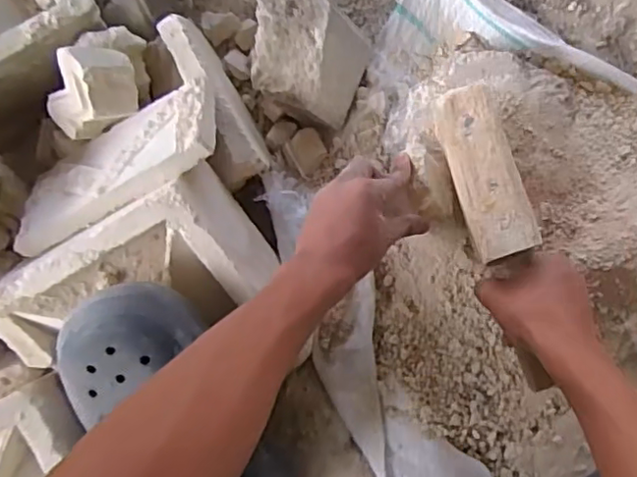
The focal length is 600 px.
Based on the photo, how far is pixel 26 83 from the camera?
1.990 feet

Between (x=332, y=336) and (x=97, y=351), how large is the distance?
0.216m

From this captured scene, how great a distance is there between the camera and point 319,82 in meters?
0.589

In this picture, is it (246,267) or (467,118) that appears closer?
(467,118)

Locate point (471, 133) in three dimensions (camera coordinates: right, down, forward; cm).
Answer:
(12.3, -8.4, 45.9)

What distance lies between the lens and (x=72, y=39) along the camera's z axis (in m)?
0.599

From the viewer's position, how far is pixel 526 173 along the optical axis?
1.818ft

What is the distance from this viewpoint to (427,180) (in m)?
0.541

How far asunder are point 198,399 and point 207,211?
241mm

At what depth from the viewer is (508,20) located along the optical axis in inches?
23.32

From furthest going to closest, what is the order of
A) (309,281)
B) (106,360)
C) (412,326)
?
1. (412,326)
2. (106,360)
3. (309,281)

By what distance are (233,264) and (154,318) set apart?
0.076 meters

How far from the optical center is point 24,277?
0.548m

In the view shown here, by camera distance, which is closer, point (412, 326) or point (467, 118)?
point (467, 118)

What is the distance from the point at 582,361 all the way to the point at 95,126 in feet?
1.558

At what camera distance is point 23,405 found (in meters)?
0.553

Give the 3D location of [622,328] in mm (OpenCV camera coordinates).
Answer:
(292, 87, 536)

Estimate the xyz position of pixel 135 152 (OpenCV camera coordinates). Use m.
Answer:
(-0.152, -0.076, 0.551)

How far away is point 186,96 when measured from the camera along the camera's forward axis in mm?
562

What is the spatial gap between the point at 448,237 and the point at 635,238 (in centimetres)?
17.6

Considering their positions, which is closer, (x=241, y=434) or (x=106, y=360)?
(x=241, y=434)

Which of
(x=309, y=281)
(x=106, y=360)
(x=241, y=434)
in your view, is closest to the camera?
(x=241, y=434)

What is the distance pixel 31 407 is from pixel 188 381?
278 millimetres
